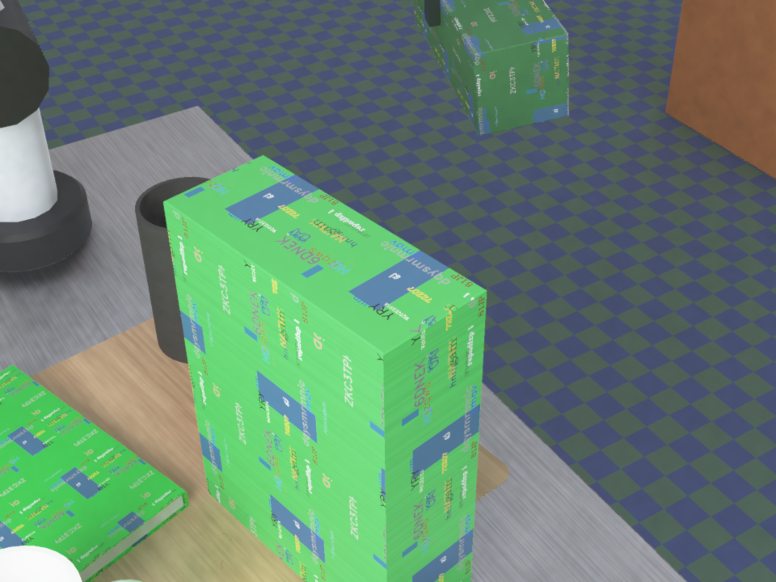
Prompt: If you measured straight from the box at 502,60 to the spot at pixel 273,490 with a ruler, what would you get, in millimetres? No need to be exact.
Response: 425

Prompt: closer to camera: the spot at pixel 403,331 or the box at 502,60?
Response: spot at pixel 403,331

Prompt: Can you tell me which is farther away, the spot at pixel 22,69 or the spot at pixel 273,490?
Response: spot at pixel 22,69

Prompt: Depth reading at the spot at pixel 183,508, in millimetres? No need to be exact.
Response: 714

Prompt: How much extra distance from the camera does the spot at pixel 613,61 have compared with the spot at pixel 289,567, in millimetres? No need to be exact.
Response: 2415

Prompt: Estimate depth: the spot at pixel 330,100. (Unit: millimetres) No need to be exact.
Response: 2938

Prompt: how far is the spot at pixel 289,567 from the spot at pixel 403,331 in real life
(Unit: millimetres) No need to be exact.
Response: 233

